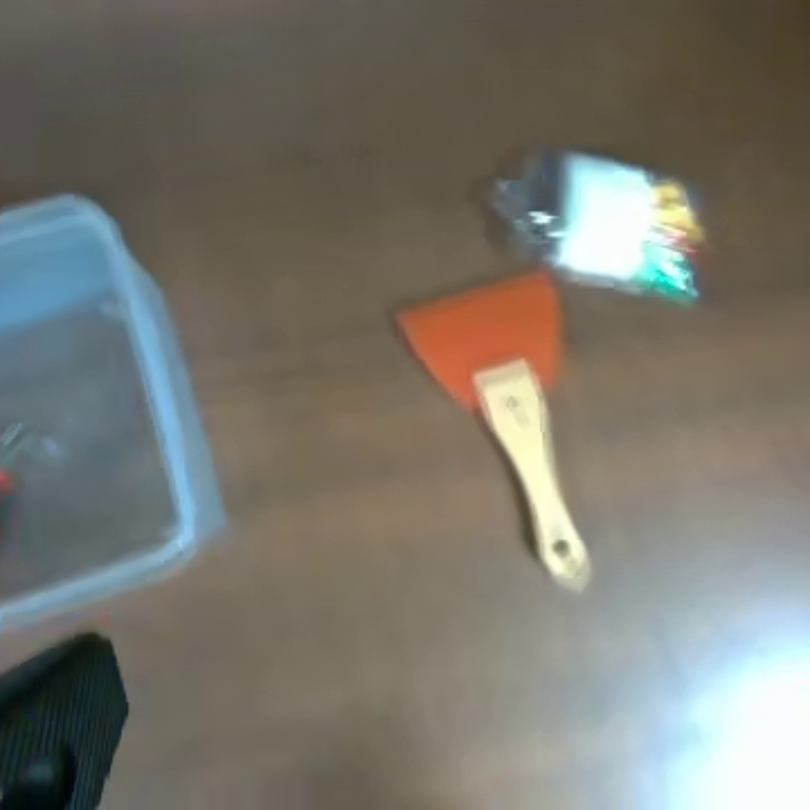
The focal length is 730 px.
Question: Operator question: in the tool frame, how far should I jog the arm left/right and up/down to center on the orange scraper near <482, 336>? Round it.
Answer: Move the gripper 1 centimetre right and 8 centimetres down.

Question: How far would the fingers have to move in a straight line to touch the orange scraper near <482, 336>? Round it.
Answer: About 36 centimetres from the orange scraper near <482, 336>.

